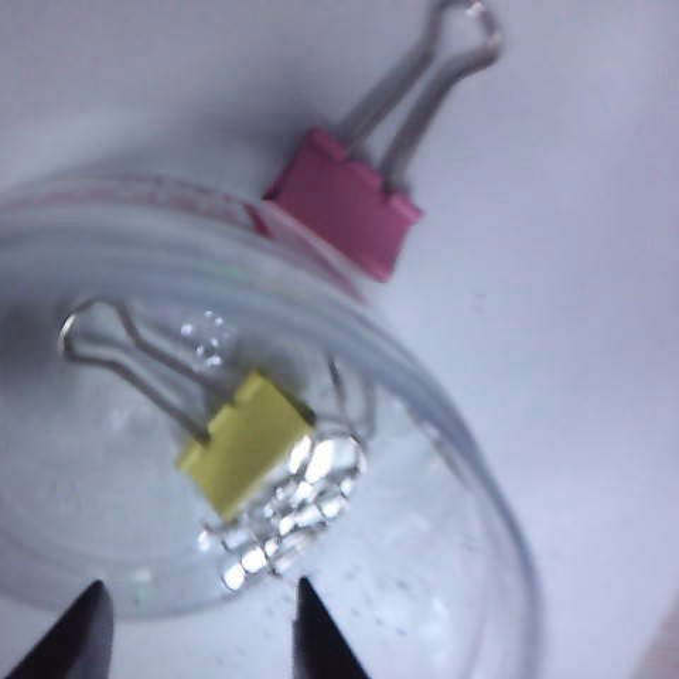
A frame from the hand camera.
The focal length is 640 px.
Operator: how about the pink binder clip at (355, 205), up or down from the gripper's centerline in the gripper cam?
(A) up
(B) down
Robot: A
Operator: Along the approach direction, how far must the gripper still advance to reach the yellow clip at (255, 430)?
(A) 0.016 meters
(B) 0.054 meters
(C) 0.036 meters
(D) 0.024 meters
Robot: C
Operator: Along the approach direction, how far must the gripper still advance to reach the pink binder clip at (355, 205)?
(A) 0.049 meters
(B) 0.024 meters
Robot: A
